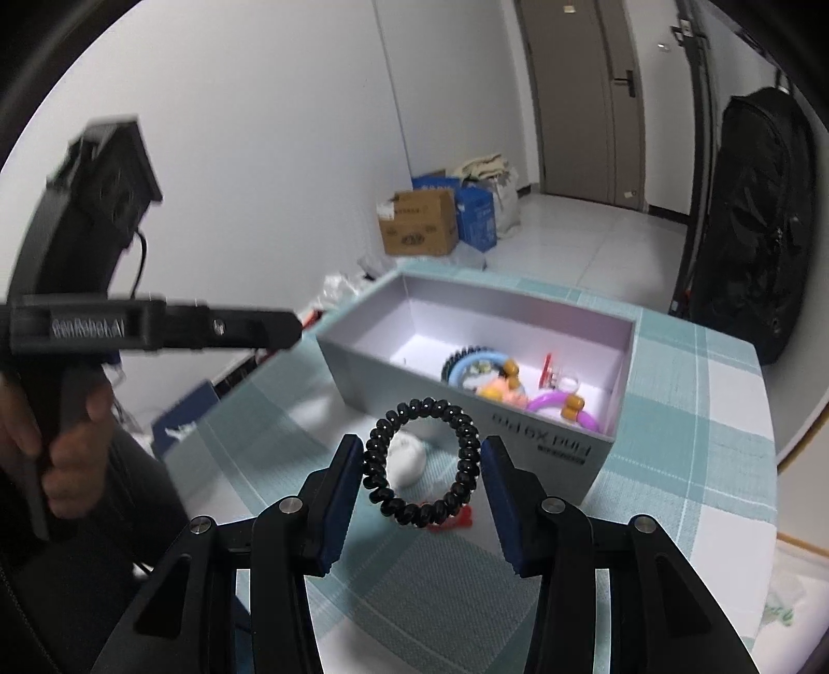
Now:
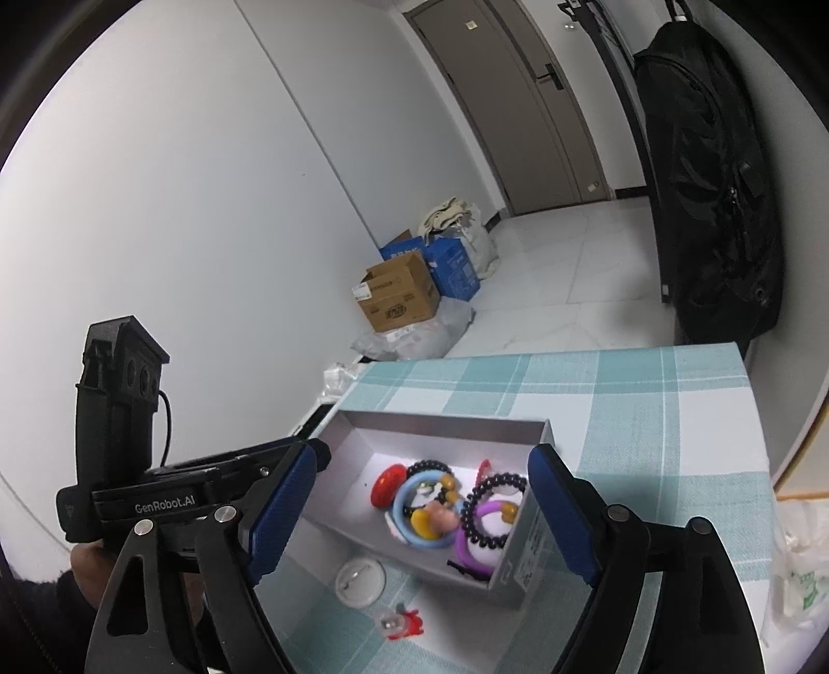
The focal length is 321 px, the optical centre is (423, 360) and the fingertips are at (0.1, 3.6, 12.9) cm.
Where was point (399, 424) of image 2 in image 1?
[466, 298]
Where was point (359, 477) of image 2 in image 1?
[397, 353]
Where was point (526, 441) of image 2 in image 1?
[603, 340]
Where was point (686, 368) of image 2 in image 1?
[714, 345]
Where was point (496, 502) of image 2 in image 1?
[560, 392]
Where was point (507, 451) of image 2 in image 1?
[575, 349]
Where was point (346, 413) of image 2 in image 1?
[408, 279]
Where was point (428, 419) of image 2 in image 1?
[501, 296]
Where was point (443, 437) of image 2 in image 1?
[511, 321]
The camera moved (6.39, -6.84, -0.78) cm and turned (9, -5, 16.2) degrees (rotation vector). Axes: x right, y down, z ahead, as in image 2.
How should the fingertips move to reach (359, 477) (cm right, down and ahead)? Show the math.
In image 1: (397, 353)
Lens distortion: small
Without the rotation = (397, 353) rotated by (-9, 5, -16.2) degrees = (431, 407)
Disparity in x = 431 - 359 = 72 px
Pixels from centre = 431 - 423 = 8 px
Depth = (focal length * move right - pixels from centre * move ahead) / disparity = (321 * 6.39 - 8 * (-0.78)) / 72 = (2051.19 - (-6.24)) / 72 = 2057.43 / 72 = 28.6 cm
Right of the camera: about -6.1 cm
Down from the camera: about 11.1 cm
From the fingertips = (right, down, depth) - fingertips = (-6.1, 11.1, 28.6) - (0.1, 3.6, 12.9) = (-6.2, 7.5, 15.7) cm
Between the fingers? no
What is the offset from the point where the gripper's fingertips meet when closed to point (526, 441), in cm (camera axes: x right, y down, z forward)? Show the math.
In image 1: (603, 340)
Lens distortion: too large to triangulate
Depth: about 18.2 cm
Right of the camera: about 6.2 cm
Down from the camera: about 4.9 cm
From the fingertips = (right, down, depth) - fingertips = (6.2, 4.9, 18.2) - (0.1, 3.6, 12.9) = (6.1, 1.3, 5.3) cm
Between the fingers? no
